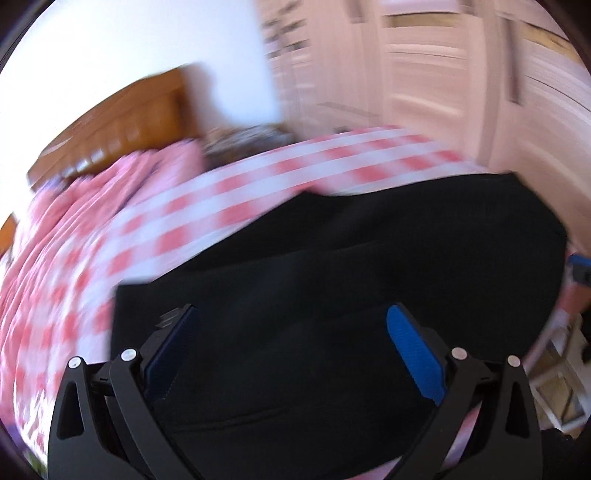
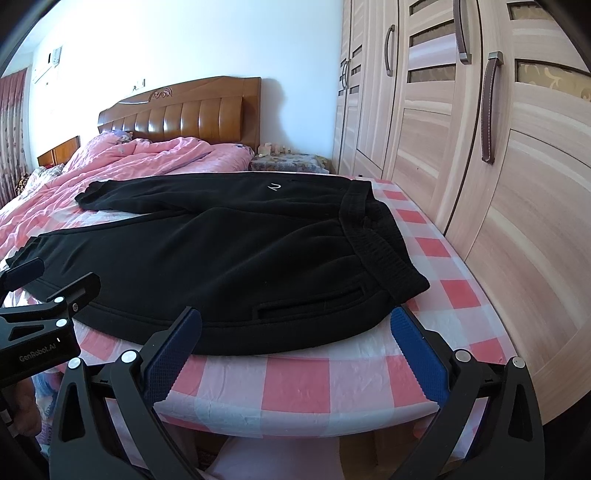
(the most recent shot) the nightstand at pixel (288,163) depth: 1515 millimeters
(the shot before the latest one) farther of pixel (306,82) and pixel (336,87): pixel (306,82)
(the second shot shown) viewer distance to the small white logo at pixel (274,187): 485 millimeters
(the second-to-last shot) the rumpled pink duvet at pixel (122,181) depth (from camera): 833 millimeters
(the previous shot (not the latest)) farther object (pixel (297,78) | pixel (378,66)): pixel (297,78)
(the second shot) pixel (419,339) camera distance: 79 millimeters
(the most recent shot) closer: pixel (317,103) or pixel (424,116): pixel (424,116)
